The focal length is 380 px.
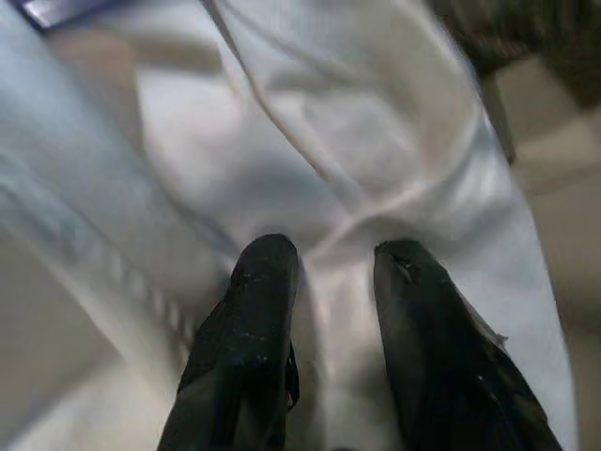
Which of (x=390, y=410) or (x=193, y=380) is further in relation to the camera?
(x=390, y=410)

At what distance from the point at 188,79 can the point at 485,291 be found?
9.4 centimetres

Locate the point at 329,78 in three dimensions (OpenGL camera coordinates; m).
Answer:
(0.006, 0.037, -0.094)

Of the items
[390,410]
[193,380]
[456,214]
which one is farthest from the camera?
[456,214]

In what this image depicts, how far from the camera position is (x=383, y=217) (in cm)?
9.9

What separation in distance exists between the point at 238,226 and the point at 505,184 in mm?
70

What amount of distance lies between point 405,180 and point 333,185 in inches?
0.72

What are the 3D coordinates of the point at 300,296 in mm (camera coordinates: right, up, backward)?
(-1, -18, -97)

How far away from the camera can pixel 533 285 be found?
0.099 metres

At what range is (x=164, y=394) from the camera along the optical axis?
0.078 meters

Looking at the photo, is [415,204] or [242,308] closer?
[242,308]

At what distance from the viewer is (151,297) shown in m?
0.081

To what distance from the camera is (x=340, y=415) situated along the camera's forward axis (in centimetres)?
8.4

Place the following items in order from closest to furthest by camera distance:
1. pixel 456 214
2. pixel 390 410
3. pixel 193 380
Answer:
pixel 193 380 < pixel 390 410 < pixel 456 214

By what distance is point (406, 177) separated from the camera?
9.7 centimetres

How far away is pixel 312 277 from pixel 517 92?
3.419 feet

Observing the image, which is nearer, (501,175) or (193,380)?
(193,380)

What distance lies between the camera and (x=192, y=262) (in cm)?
9.1

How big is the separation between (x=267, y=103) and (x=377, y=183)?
1.38 inches

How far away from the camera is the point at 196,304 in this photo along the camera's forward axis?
8.9 cm

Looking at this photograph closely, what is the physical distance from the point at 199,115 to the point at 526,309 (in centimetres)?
9.7

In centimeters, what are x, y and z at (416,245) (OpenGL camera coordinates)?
(2.6, -0.4, -8.9)

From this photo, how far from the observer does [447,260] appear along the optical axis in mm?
113
